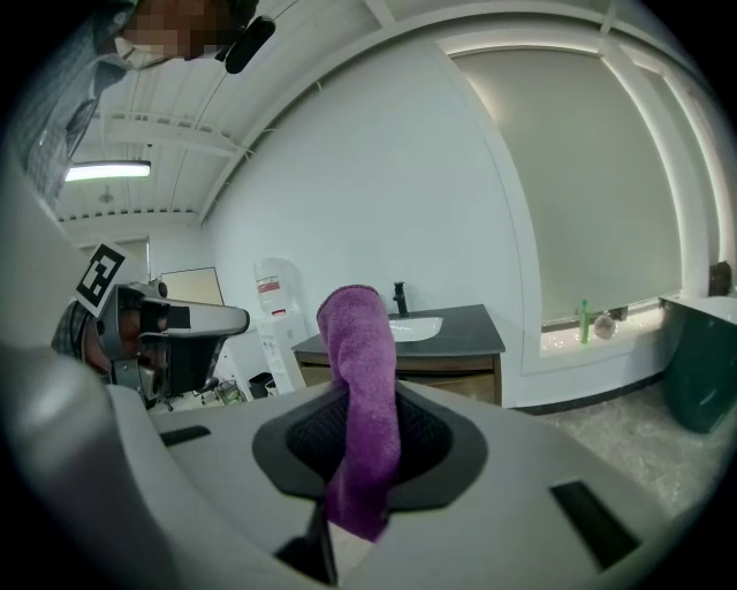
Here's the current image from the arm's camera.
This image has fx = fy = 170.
From where the camera is, is the point at (233, 279) the more distant one compared to the point at (302, 264)?
=> Yes.
Please tell me the depth of the point at (333, 193) as seen from the camera. (in metres) Roughly is fine.
=> 1.1
I'd like to know the distance between the point at (226, 235) and the point at (333, 193). (in metres) Roughly is fine.
=> 2.0
Which is further off, the point at (249, 255) or the point at (496, 197)?
=> point at (249, 255)
